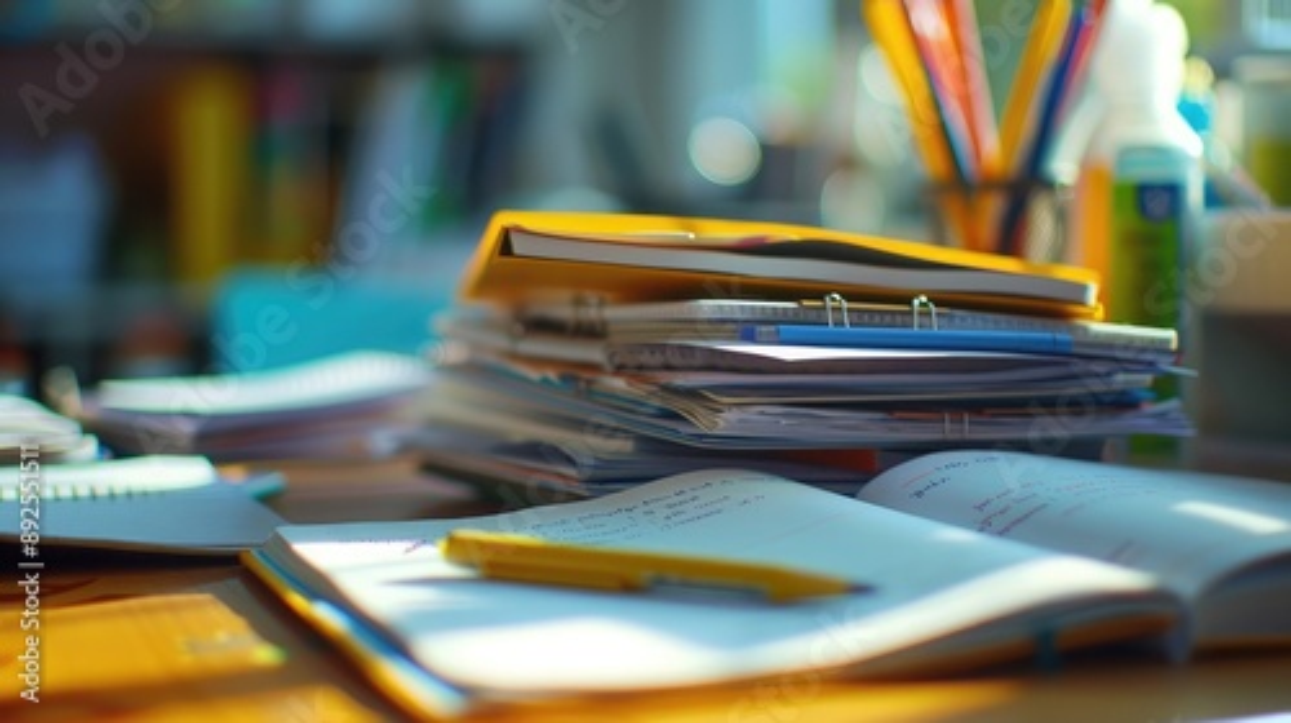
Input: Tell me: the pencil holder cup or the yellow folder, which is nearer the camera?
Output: yellow folder
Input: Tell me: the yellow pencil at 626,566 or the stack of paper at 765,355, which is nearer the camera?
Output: yellow pencil
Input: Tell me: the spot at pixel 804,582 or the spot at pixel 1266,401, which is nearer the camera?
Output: spot at pixel 804,582
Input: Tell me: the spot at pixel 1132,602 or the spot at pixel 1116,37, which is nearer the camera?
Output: spot at pixel 1132,602
